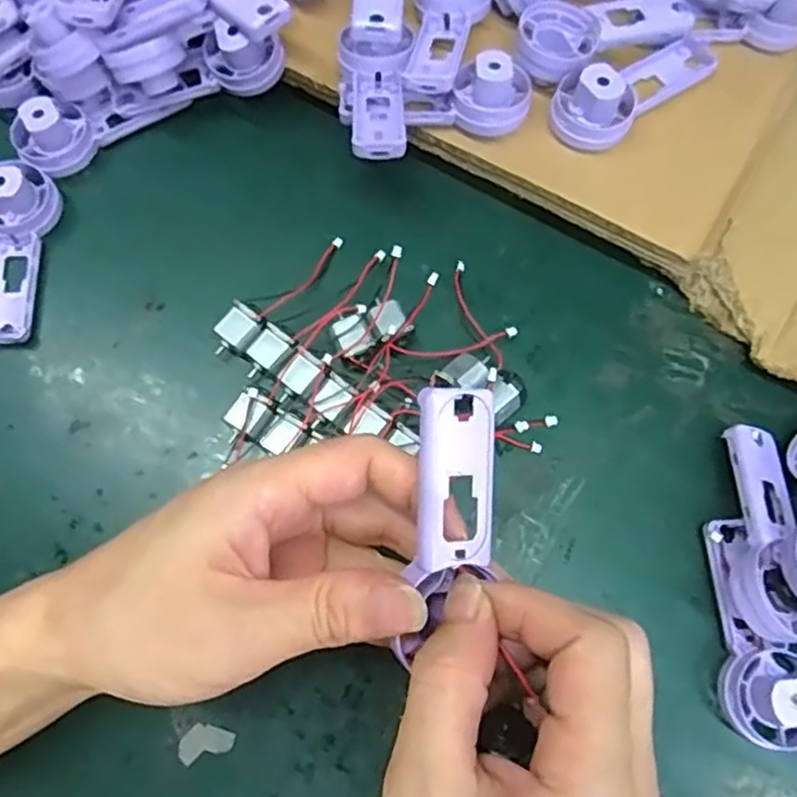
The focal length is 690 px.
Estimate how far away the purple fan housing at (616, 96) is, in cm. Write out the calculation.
Opposite edges: (557, 139), (695, 39)
Physical size ~ 8.4 cm
Apparent size = sqrt((695 - 557)**2 + (139 - 39)**2) = 170 px
Depth = focal length * physical size / apparent size = 690 * 8.4 / 170 = 34.1 cm
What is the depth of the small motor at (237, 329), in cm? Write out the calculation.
Opposite edges: (252, 310), (223, 345)
Physical size ~ 2.2 cm
Apparent size = sqrt((252 - 223)**2 + (345 - 310)**2) = 45 px
Depth = focal length * physical size / apparent size = 690 * 2.2 / 45 = 33.7 cm
